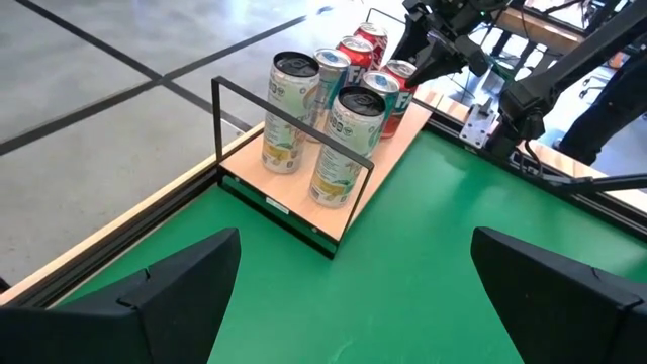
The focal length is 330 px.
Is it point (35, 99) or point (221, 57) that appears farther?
point (221, 57)

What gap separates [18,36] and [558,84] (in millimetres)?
3125

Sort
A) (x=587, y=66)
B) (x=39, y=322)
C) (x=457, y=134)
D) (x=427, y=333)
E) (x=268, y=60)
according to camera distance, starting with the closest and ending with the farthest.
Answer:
(x=39, y=322) < (x=427, y=333) < (x=587, y=66) < (x=457, y=134) < (x=268, y=60)

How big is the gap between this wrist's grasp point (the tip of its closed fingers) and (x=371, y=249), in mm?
380

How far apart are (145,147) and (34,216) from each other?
584 mm

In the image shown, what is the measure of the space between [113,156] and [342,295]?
170.8 centimetres

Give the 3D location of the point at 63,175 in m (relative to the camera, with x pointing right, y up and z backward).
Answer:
(-1.243, 0.049, -1.527)

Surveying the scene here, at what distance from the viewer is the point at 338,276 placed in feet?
1.434

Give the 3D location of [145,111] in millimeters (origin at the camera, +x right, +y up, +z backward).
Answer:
(-1099, 448, -1968)

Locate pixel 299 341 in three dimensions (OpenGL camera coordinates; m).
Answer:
(-0.031, -0.177, -0.372)

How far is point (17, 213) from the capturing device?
4.424ft

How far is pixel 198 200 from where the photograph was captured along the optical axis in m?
0.474

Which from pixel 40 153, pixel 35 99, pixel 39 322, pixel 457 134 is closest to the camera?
pixel 39 322

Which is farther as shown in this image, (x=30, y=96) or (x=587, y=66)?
(x=30, y=96)

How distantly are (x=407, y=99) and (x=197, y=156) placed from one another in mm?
1528

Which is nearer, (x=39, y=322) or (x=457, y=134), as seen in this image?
(x=39, y=322)

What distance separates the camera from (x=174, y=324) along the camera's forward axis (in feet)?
0.229

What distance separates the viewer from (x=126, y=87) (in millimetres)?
2096

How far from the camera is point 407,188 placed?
1.922ft

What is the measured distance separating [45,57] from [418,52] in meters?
2.623

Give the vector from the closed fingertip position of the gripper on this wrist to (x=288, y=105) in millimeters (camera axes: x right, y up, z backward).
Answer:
(-55, 114, -277)

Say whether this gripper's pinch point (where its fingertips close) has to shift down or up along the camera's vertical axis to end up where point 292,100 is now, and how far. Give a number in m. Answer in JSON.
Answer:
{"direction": "up", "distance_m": 0.118}

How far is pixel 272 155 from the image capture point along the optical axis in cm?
45.1

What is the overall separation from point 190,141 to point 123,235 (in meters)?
1.603

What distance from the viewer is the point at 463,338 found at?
1.354 ft

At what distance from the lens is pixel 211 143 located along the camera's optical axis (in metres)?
1.902

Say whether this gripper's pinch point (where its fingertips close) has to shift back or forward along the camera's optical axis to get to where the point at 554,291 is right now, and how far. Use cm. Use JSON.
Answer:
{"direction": "back", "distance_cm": 3.6}
